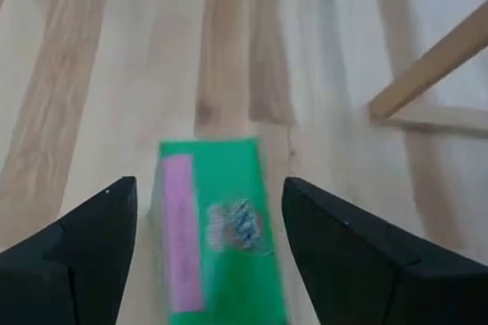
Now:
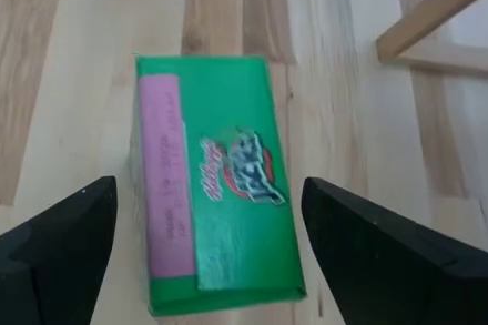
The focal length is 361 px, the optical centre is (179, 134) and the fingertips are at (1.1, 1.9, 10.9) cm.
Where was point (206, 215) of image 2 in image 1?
[211, 263]
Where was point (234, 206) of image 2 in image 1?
[233, 256]
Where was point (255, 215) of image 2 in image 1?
[249, 263]
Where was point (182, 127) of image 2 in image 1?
[194, 194]
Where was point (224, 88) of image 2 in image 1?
[227, 164]
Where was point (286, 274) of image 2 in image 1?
[273, 310]
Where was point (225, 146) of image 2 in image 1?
[228, 209]
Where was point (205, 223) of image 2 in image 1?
[210, 269]
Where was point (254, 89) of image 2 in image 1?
[250, 166]
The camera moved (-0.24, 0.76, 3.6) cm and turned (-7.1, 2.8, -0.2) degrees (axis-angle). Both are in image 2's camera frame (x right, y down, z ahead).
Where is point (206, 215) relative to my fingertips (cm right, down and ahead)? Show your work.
In image 1: (211, 263)
Lens distortion: small
With the camera's turn undone = (211, 263) rotated by (7.1, -2.8, 0.2) degrees = (192, 214)
Disparity in x = 192 - 206 = -14 px
Pixels from centre = 192 - 179 = 13 px
Depth = (focal length * move right - pixels from centre * move ahead) / disparity = (361 * (-0.24) - 13 * 3.6) / (-14) = (-86.64 - 46.8) / (-14) = -133.44 / (-14) = 9.5 cm
Right of the camera = (x - centre x) * depth / focal length = (206 - 179) * 9.5 / 361 = 0.7 cm
Down from the camera = (y - centre y) * depth / focal length = (215 - 134) * 9.5 / 361 = 2.1 cm
From the fingertips = (right, down, depth) - fingertips = (0.7, 2.1, 9.5) - (1.1, 1.9, 10.9) = (-0.4, 0.2, -1.4) cm
Between the fingers? yes
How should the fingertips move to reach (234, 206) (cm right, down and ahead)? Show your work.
In image 1: (233, 256)
Lens distortion: small
With the camera's turn undone = (233, 256) rotated by (7.1, -2.8, 0.2) degrees = (213, 208)
Disparity in x = 213 - 234 = -21 px
Pixels from centre = 213 - 179 = 34 px
Depth = (focal length * move right - pixels from centre * move ahead) / disparity = (361 * (-0.24) - 34 * 3.6) / (-21) = (-86.64 - 122.4) / (-21) = -209.04 / (-21) = 10.0 cm
Right of the camera = (x - centre x) * depth / focal length = (234 - 179) * 10.0 / 361 = 1.5 cm
Down from the camera = (y - centre y) * depth / focal length = (206 - 134) * 10.0 / 361 = 2.0 cm
From the fingertips = (right, down, depth) - fingertips = (1.5, 2.0, 10.0) - (1.1, 1.9, 10.9) = (0.4, 0.1, -0.9) cm
Between the fingers? yes
